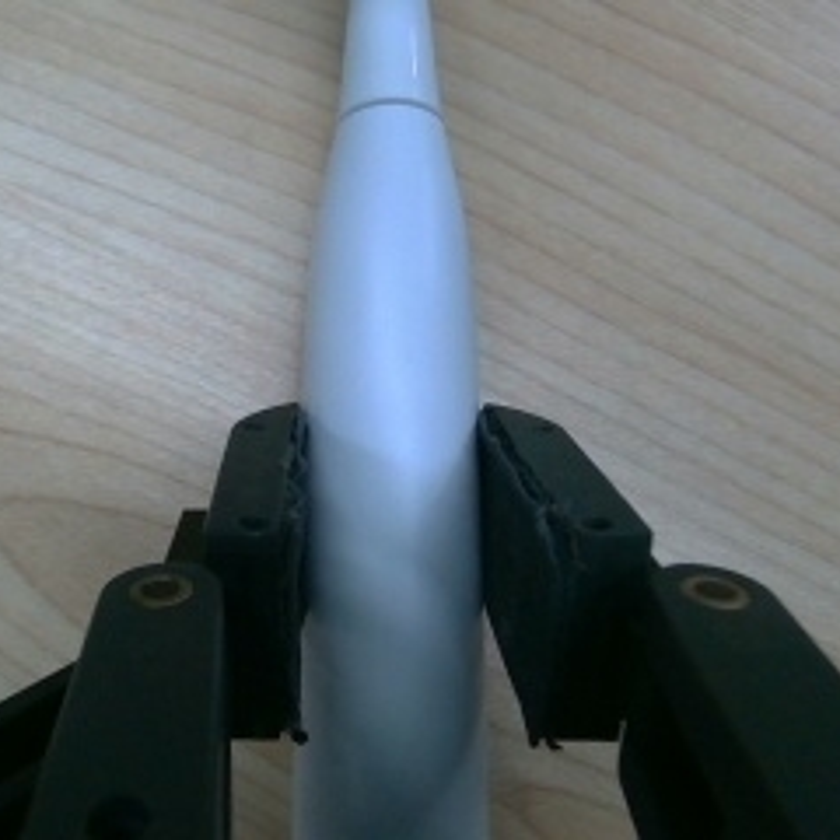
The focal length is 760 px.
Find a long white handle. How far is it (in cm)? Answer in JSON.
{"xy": [390, 764], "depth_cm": 8.4}
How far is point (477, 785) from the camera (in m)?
0.087
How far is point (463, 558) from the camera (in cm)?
8.8
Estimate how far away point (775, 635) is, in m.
0.063
